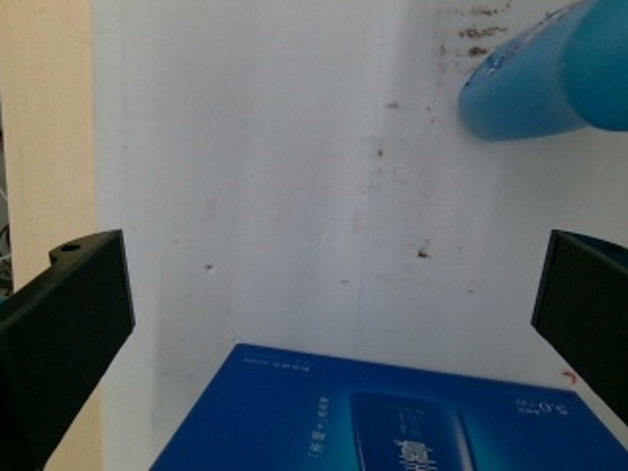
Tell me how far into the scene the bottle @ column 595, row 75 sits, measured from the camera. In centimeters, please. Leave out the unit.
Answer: 12.8
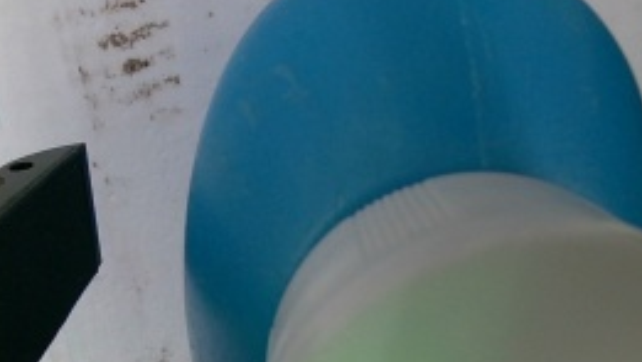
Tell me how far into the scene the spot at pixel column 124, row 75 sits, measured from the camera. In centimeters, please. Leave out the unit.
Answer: 20.5
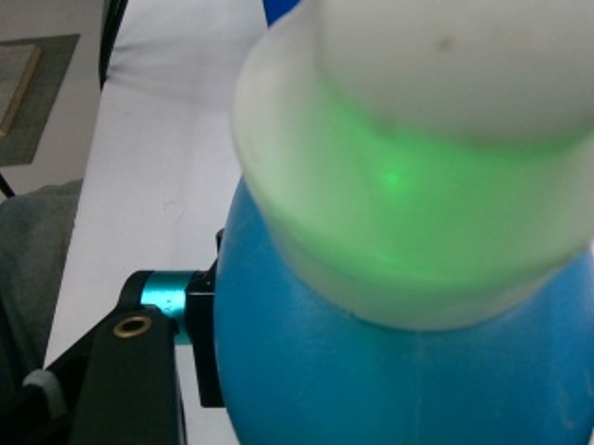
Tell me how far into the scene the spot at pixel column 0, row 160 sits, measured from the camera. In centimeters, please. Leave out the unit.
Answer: 119.9
